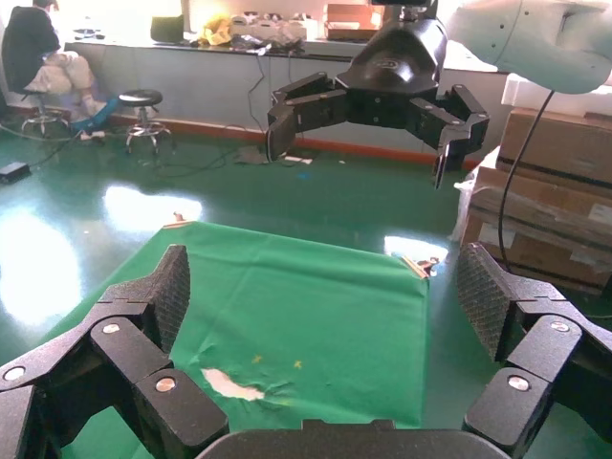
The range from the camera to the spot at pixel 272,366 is 64.1 cm.
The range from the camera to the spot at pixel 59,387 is 9.1 cm.
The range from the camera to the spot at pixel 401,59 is 31.8 cm.
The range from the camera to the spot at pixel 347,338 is 70.2 cm.
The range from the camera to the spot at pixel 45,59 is 314.2 cm.
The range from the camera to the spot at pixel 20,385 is 8.7 cm.
